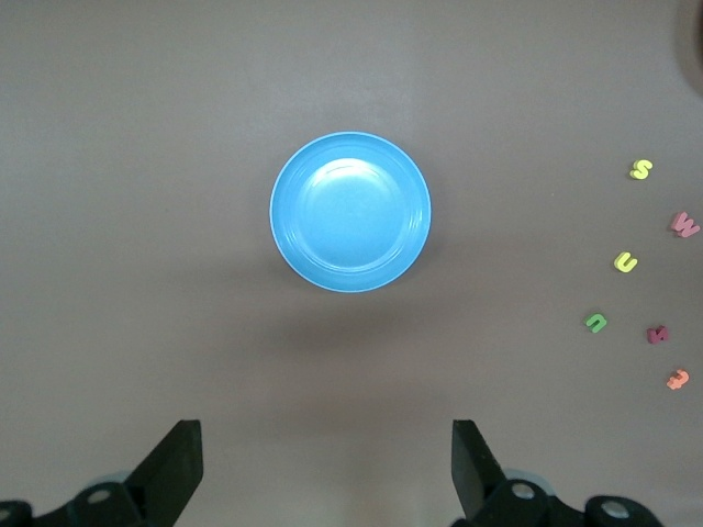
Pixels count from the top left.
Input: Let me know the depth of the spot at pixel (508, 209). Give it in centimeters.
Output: 55.6
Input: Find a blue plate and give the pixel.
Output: (352, 211)
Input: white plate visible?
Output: no
